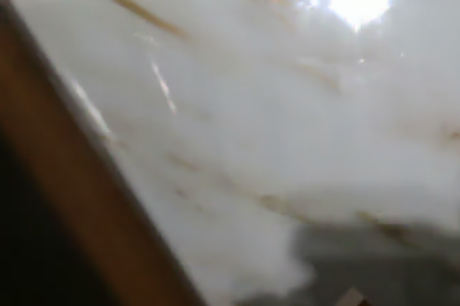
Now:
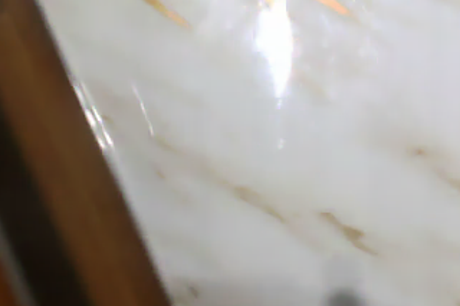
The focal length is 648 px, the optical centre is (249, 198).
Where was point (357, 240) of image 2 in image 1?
[400, 237]
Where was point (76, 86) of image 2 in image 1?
[79, 113]
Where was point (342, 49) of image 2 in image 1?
[355, 33]
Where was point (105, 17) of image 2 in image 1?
[98, 38]
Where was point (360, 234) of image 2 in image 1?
[401, 231]
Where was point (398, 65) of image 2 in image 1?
[421, 41]
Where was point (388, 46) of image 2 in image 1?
[407, 22]
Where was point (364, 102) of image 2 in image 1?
[386, 88]
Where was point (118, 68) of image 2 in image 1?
[120, 89]
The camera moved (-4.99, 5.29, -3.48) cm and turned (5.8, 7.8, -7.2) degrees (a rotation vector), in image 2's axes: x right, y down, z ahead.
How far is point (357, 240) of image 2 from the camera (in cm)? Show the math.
Match in image 1: (400, 237)
Lens distortion: small
With the camera's turn undone = (400, 237) rotated by (-5.8, -7.8, 7.2) degrees = (301, 315)
Disparity in y = 315 - 240 = 75 px
Pixels from centre = 315 - 198 = 117 px
Depth = (focal length × move down - pixels from centre × move ahead) / disparity = (648 × 5.29 - 117 × (-3.48)) / 75 = (3427.92 - (-407.16)) / 75 = 3835.08 / 75 = 51.1 cm
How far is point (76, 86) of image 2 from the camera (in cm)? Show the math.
Match in image 1: (79, 113)
Lens distortion: small
With the camera's turn undone = (79, 113) rotated by (-5.8, -7.8, 7.2) degrees = (-8, 150)
Disparity in x = -8 - 76 = -84 px
Pixels from centre = -8 - 249 = -257 px
Depth = (focal length × move right - pixels from centre × move ahead) / disparity = (648 × (-4.99) - (-257) × (-3.48)) / (-84) = (-3233.52 - 894.36) / (-84) = -4127.88 / (-84) = 49.1 cm
